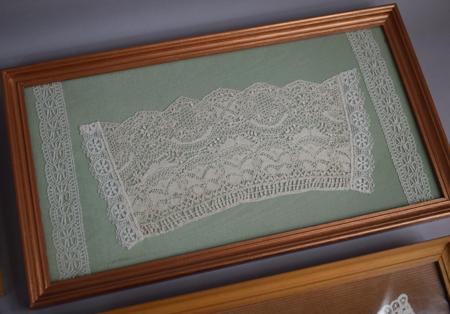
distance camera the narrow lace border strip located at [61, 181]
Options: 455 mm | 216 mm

455 mm

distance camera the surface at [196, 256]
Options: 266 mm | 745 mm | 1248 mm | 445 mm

445 mm

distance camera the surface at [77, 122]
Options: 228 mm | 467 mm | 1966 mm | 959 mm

467 mm

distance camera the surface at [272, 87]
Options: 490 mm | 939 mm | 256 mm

490 mm

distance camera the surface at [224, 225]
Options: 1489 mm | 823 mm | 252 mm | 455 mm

455 mm

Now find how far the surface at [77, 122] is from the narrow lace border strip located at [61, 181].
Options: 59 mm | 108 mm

59 mm

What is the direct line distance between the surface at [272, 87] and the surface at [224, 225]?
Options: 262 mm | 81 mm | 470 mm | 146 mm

146 mm

